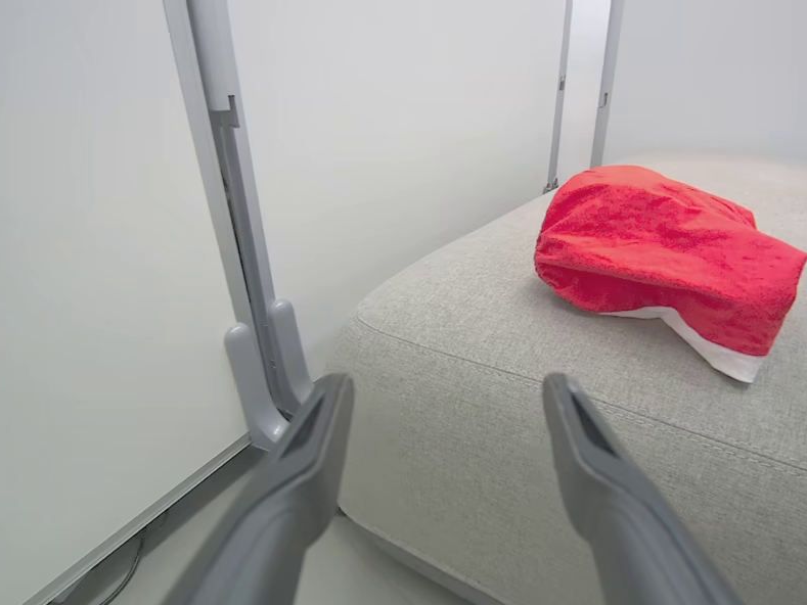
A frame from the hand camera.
A grasp on the red clothing requires a jaw opening of about 11 cm.
Looking at the metal partition post and the red clothing, the camera sits closer to the red clothing.
Looking through the camera, the seat is about 30 cm away.
The estimated length of the red clothing is 19 cm.
